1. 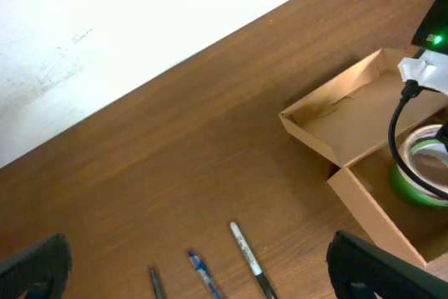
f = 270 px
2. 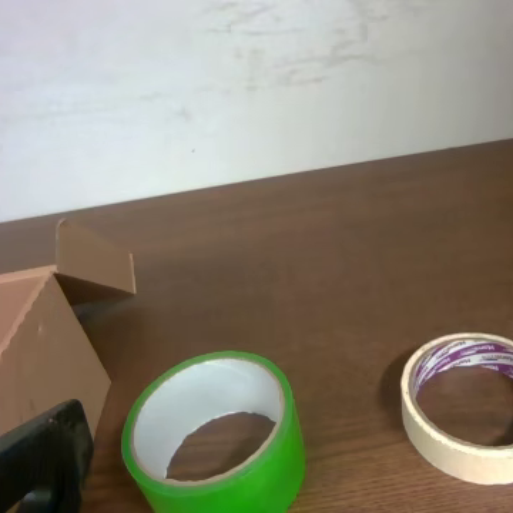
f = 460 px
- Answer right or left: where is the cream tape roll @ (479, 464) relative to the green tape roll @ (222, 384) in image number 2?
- right
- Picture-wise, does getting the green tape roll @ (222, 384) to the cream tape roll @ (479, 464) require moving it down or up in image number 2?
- down
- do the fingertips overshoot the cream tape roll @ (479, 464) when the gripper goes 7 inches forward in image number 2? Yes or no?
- yes
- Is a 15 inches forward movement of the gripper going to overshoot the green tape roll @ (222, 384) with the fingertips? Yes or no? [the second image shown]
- yes
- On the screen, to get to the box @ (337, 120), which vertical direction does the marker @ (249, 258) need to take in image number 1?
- up
